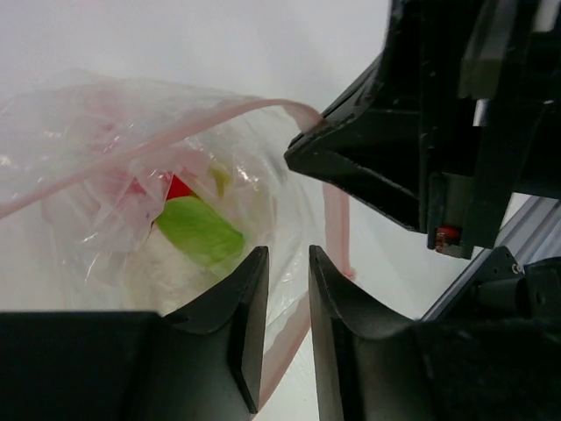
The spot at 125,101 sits 309 millimeters from the camera.
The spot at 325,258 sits 129 millimeters from the camera.
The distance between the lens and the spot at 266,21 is 406 millimeters.
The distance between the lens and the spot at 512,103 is 76 millimeters.
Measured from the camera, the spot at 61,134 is 280 millimeters away.
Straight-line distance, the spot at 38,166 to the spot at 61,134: 32 millimeters.
